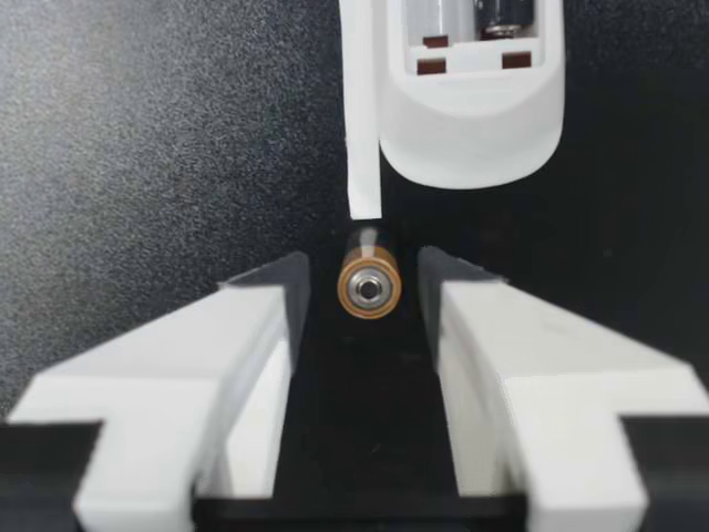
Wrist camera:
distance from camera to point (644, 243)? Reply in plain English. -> 19.7 cm, roughly.
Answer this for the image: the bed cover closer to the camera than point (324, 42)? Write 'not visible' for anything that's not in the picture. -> not visible
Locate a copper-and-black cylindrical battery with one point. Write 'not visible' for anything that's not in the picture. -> (367, 286)
